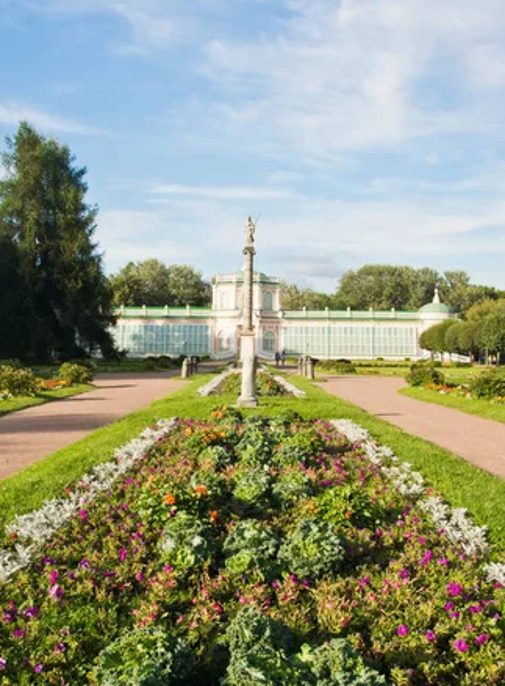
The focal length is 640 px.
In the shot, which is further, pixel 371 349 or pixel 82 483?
pixel 371 349

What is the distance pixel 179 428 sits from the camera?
34.1 ft

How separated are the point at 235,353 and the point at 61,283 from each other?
1192 inches

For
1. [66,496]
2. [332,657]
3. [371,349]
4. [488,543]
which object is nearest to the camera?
[332,657]

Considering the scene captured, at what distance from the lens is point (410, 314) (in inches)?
2633

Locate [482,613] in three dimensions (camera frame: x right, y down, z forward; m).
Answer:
(1.37, 1.61, 3.80)

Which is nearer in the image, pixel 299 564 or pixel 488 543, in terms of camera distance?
pixel 299 564

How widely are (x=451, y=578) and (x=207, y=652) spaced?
1849mm

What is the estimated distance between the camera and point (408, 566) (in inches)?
180

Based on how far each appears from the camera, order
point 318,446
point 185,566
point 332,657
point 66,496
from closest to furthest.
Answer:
point 332,657 < point 185,566 < point 66,496 < point 318,446

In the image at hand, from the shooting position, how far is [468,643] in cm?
347

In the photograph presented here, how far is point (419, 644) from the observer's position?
134 inches

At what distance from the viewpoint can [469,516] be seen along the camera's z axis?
578 cm

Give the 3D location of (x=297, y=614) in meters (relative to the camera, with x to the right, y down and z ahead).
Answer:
(0.27, 1.60, 3.70)

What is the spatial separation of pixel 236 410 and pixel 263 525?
7568 mm

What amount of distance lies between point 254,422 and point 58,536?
5154 mm

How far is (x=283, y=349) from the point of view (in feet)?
217

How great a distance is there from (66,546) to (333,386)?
2096 centimetres

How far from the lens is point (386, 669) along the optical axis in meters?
3.23

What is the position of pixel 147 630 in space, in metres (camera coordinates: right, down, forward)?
(-0.54, 1.48, 3.22)

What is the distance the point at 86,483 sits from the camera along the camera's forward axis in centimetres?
654

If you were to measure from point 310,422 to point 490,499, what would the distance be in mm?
5091

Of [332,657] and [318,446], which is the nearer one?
[332,657]
